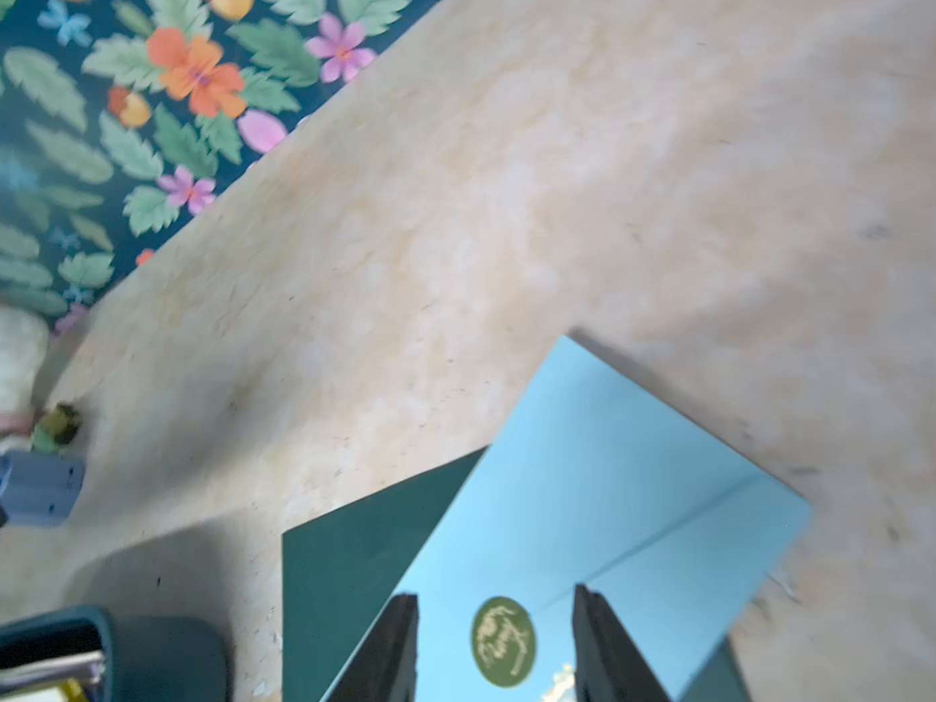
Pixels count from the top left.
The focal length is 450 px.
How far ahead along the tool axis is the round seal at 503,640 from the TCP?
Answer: About 5.2 cm along the axis.
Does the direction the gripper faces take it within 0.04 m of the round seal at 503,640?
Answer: No.
